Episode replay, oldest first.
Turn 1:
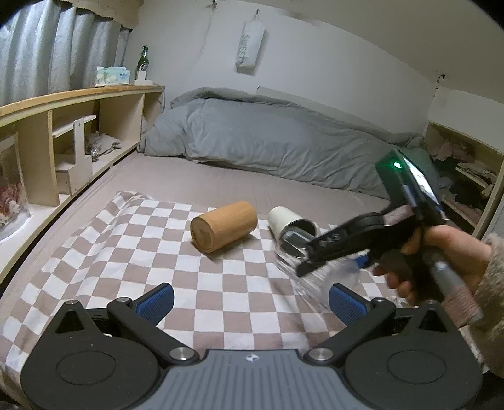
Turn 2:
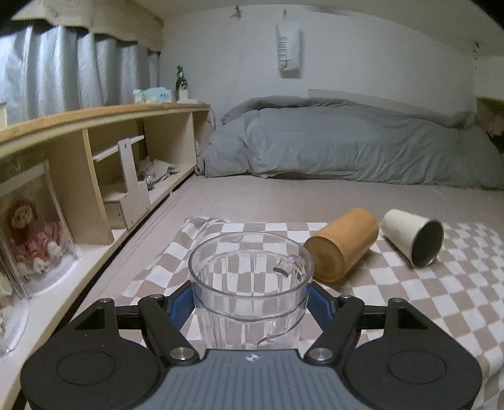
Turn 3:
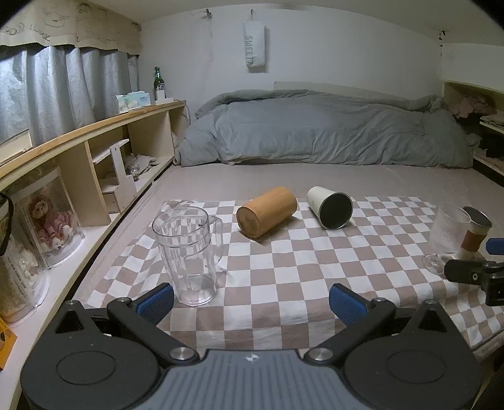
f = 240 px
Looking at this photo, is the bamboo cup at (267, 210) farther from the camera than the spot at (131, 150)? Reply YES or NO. NO
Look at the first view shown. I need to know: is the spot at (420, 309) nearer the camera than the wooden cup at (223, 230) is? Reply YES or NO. YES
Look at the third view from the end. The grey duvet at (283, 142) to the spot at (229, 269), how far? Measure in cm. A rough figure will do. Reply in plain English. About 87cm apart.
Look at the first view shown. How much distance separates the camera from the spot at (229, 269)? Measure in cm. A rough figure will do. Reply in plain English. That's 40cm.
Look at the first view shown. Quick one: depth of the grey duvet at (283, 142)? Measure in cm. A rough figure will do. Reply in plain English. 109cm.
